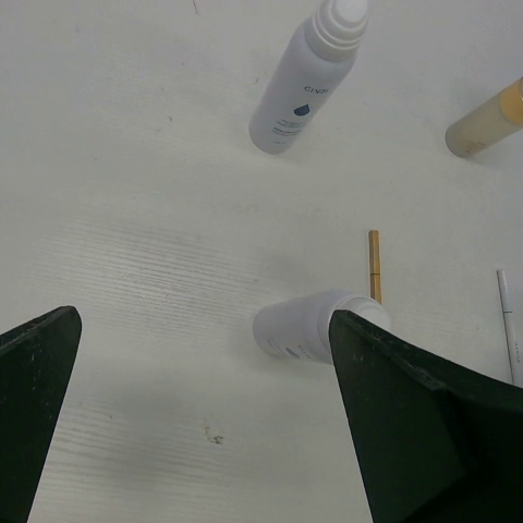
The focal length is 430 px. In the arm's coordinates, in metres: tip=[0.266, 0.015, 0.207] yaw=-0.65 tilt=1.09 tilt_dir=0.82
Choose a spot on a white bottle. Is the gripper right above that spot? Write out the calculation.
White bottle: at (317, 60)
Where the gripper would land: (167, 337)
Gap right in the image ~ 0.078 m
Gap up in the image ~ 0.161 m
Image right, in the arm's axes = (cos(yaw), sin(yaw)) = (cos(-0.65), sin(-0.65)) = (0.796, -0.605)
Image up, in the arm's axes = (-sin(yaw), cos(yaw)) = (0.605, 0.796)
Move = gap right * image right + gap up * image up = 0.078 * (0.796, -0.605) + 0.161 * (0.605, 0.796) = (0.159, 0.081) m
Goal = tip + move = (0.266, 0.015) + (0.159, 0.081) = (0.425, 0.096) m
Distance to move = sqrt(0.159**2 + 0.081**2) = 0.178 m
Lined up (within 0.02 m)? 0.178 >= 0.02, so no
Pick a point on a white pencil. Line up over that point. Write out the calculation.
White pencil: at (513, 351)
Where the gripper would land: (167, 337)
Gap right in the image ~ 0.315 m
Gap up in the image ~ -0.011 m
Image right, in the arm's axes = (cos(yaw), sin(yaw)) = (cos(-0.65), sin(-0.65)) = (0.796, -0.605)
Image up, in the arm's axes = (-sin(yaw), cos(yaw)) = (0.605, 0.796)
Move = gap right * image right + gap up * image up = 0.315 * (0.796, -0.605) + (-0.011) * (0.605, 0.796) = (0.244, -0.199) m
Goal = tip + move = (0.266, 0.015) + (0.244, -0.199) = (0.510, -0.184) m
Distance to move = sqrt(0.244**2 + (-0.199)**2) = 0.315 m
Lined up already (within 0.02 m)? 0.315 >= 0.02, so no
